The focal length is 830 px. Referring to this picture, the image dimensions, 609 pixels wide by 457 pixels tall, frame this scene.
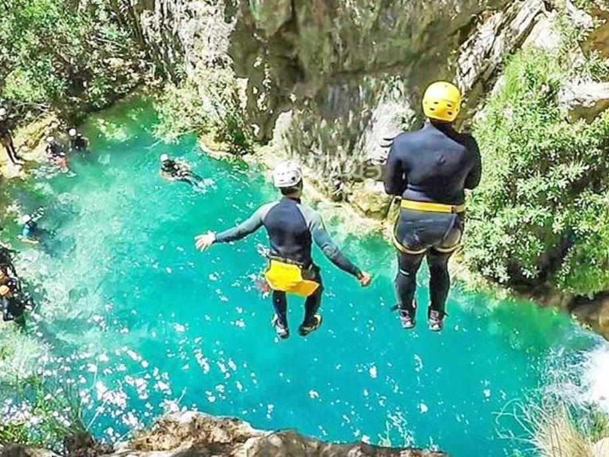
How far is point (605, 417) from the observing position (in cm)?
812

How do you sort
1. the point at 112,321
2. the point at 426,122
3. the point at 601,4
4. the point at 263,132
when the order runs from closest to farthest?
the point at 426,122
the point at 601,4
the point at 112,321
the point at 263,132

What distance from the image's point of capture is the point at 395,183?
5.36 meters

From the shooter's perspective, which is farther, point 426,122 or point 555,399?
point 555,399

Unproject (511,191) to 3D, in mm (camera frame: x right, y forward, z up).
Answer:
(2350, 9379, 418)

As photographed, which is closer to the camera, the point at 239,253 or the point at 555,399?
the point at 555,399

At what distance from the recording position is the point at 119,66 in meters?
14.2

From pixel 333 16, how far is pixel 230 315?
3938 millimetres

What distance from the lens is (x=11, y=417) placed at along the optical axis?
906cm

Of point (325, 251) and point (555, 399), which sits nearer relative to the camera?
point (325, 251)

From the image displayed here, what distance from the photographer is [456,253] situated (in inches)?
413

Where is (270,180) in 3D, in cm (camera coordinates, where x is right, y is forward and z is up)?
(-50, 1216, 71)

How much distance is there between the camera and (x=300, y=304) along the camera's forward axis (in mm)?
10189

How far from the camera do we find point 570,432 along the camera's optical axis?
6495mm

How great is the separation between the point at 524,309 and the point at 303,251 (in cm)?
523

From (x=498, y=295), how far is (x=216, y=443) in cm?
447

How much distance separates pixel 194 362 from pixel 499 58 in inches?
202

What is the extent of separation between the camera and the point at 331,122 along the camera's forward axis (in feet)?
37.3

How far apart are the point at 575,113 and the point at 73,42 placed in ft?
26.7

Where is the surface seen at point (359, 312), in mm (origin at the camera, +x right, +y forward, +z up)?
(680, 10251, -1045)

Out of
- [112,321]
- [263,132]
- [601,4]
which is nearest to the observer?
[601,4]

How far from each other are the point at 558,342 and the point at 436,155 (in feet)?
17.8

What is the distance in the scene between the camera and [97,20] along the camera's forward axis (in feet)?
45.6
